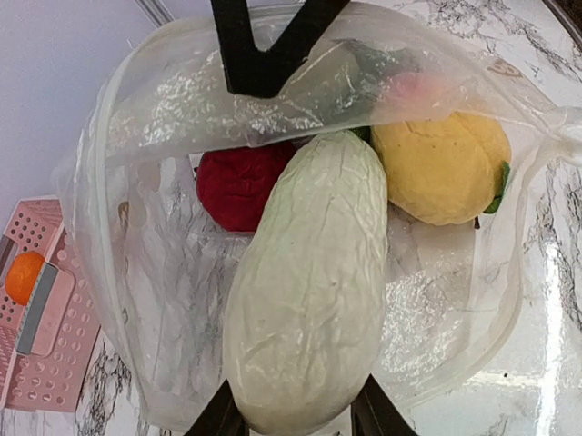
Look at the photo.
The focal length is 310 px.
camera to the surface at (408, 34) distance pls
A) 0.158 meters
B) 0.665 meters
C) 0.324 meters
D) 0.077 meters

D

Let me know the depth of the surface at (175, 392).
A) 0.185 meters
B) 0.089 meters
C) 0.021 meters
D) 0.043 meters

A

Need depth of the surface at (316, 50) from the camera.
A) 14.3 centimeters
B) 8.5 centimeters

B

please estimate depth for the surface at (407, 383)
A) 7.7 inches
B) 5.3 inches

B

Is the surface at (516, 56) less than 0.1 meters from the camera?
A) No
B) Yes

A

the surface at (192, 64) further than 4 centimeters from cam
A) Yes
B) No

A

